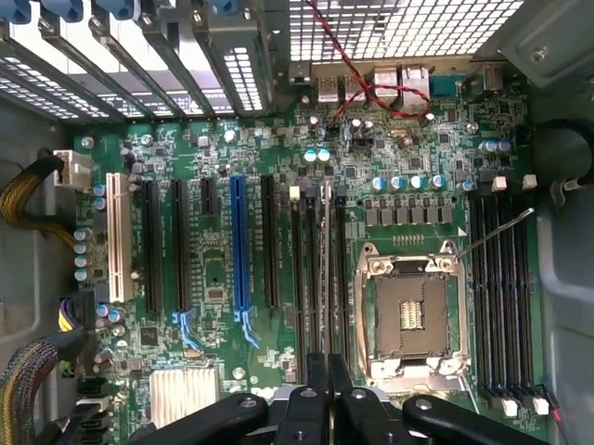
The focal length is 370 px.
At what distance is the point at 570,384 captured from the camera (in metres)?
0.232

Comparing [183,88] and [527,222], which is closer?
[183,88]

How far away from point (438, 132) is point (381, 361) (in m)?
0.166

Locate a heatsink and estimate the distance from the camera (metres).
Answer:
[181,394], 0.245 metres

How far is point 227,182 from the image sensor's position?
25.7cm

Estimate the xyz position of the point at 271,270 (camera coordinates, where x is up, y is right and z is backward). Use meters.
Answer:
(-0.029, -0.016, -0.244)

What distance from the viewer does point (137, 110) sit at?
23.9cm

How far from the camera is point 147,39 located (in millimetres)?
152

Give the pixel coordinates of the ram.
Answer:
[326,270]

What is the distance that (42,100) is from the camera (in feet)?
0.689

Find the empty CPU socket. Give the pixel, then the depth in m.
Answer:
(409, 311), 0.254 m

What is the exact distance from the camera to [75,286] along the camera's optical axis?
0.256 meters

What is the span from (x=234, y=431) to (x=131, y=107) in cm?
21.3

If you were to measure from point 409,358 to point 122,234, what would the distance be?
8.40 inches

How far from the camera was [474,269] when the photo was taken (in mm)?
253

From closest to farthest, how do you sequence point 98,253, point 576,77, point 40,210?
1. point 576,77
2. point 40,210
3. point 98,253

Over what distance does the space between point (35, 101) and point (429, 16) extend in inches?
8.74

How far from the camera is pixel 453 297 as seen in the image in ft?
0.835

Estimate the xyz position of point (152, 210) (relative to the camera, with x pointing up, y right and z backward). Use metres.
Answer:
(0.011, -0.097, -0.247)

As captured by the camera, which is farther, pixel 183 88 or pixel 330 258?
pixel 330 258
